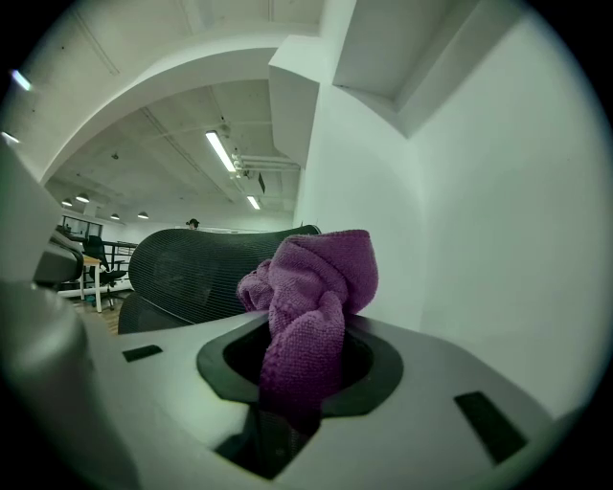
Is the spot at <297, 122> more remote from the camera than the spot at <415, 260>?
yes
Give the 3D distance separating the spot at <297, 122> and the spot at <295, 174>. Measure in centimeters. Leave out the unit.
298.4
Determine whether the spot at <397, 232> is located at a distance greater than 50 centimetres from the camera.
no
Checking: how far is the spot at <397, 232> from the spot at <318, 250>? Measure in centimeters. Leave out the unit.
18.9
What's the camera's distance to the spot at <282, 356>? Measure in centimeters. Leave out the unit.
6.0
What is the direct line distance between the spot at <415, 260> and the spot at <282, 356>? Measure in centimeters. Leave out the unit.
25.3
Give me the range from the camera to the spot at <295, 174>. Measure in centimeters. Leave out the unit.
318.8
